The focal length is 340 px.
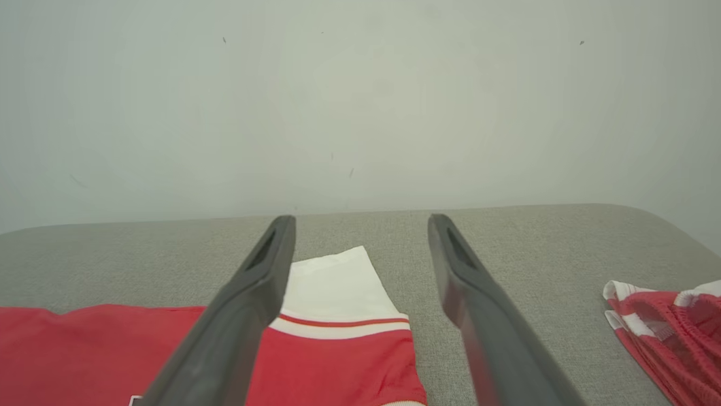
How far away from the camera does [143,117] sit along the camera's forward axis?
60.1cm

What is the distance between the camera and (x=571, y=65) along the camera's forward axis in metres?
0.495

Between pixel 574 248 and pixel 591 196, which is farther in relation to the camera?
pixel 591 196

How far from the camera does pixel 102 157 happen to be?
0.646 metres

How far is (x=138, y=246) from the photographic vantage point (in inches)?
16.79

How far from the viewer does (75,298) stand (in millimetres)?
337

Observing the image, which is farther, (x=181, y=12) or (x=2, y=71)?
(x=2, y=71)

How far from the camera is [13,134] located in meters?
0.648

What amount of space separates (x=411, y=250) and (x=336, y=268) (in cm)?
8.4

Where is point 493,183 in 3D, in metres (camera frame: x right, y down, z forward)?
(0.240, -0.035, 0.593)

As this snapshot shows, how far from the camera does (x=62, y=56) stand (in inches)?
22.26

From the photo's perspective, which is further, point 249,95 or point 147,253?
point 249,95

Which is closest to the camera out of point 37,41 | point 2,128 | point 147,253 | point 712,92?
point 147,253

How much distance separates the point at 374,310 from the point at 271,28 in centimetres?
45.7

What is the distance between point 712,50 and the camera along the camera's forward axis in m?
0.462

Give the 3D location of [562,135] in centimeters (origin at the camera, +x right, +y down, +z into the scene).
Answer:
(34.1, -11.3, 54.3)

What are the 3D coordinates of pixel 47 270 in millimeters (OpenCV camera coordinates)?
(-366, 79, 394)

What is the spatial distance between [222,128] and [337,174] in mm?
219

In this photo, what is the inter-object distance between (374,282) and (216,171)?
1.469ft

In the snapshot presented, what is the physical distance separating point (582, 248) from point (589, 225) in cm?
6.3

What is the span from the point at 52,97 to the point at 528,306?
0.827m

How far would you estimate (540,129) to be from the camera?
0.542 meters

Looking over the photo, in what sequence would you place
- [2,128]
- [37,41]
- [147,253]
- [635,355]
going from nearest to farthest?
[635,355] < [147,253] < [37,41] < [2,128]
